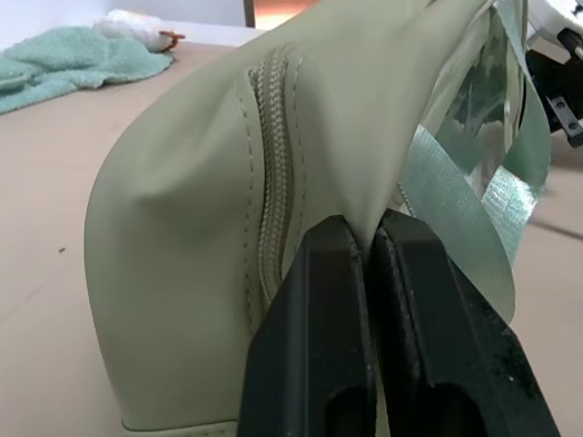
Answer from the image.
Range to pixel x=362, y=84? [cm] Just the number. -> 10.7
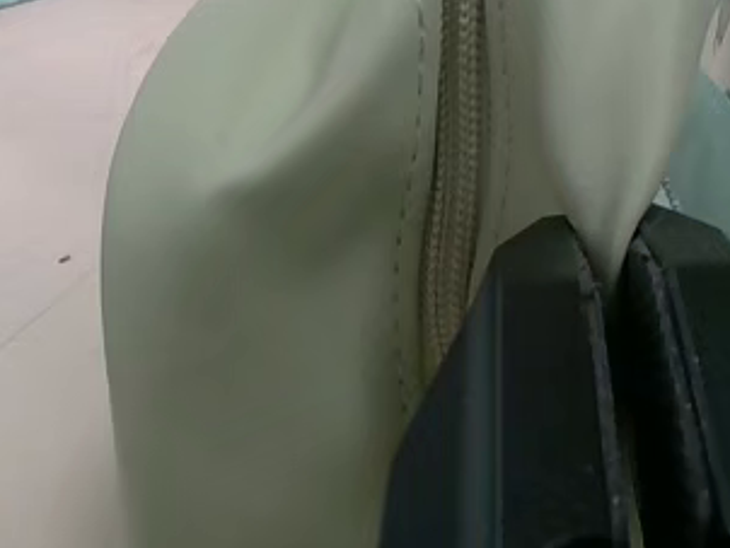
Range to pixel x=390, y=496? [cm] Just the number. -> 6.6
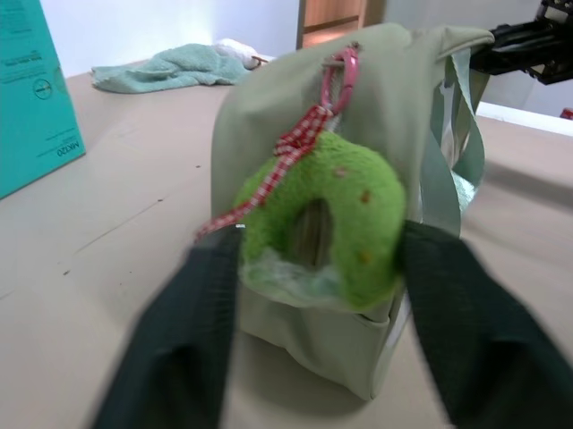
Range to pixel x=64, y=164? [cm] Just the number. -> 35.1
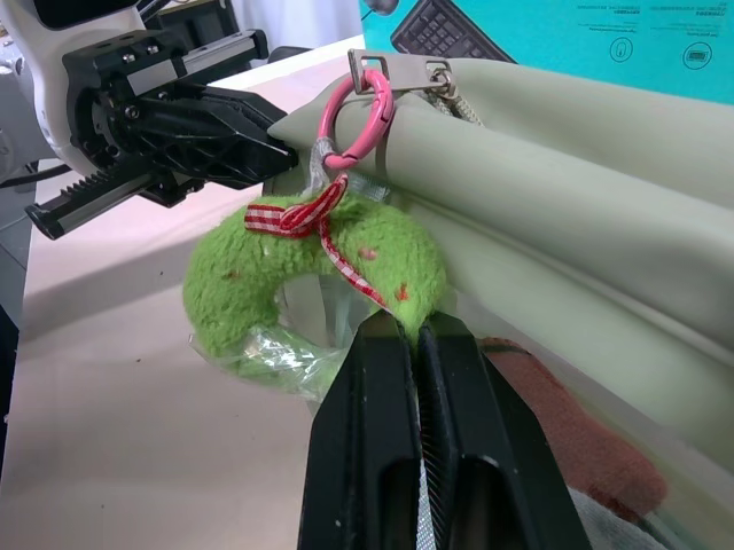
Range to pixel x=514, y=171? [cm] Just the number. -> 8.6
